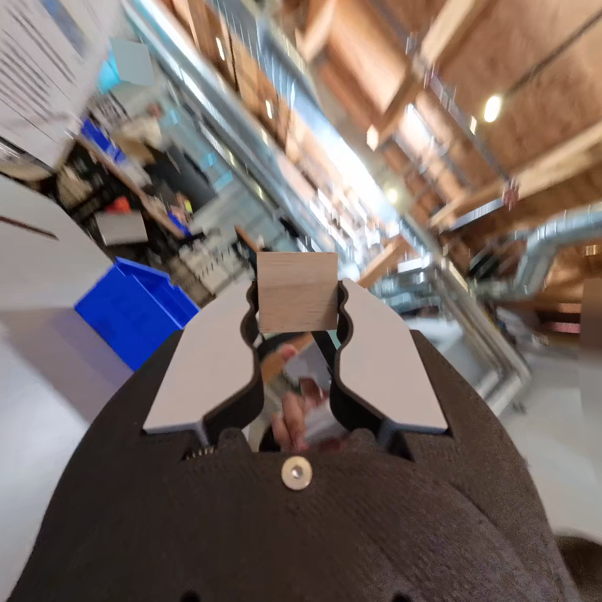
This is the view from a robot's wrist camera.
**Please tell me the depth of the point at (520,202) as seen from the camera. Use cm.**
248 cm

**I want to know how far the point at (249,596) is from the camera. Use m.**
0.04 m

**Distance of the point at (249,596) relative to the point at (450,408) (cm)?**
6 cm

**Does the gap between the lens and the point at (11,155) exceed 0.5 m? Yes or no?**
No

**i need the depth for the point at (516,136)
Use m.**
2.15 m

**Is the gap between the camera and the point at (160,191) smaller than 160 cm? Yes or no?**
No

